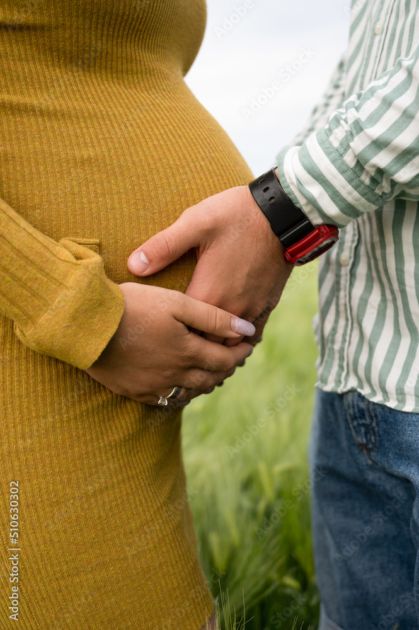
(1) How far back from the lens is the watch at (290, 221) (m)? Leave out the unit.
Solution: 0.570
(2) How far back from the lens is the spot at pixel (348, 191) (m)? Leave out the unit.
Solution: 0.547
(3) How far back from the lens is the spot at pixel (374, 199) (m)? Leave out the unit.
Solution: 0.551
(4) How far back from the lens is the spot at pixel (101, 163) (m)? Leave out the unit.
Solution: 0.559
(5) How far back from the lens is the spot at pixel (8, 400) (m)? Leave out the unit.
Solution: 0.532
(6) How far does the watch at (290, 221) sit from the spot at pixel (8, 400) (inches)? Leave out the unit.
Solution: 9.6
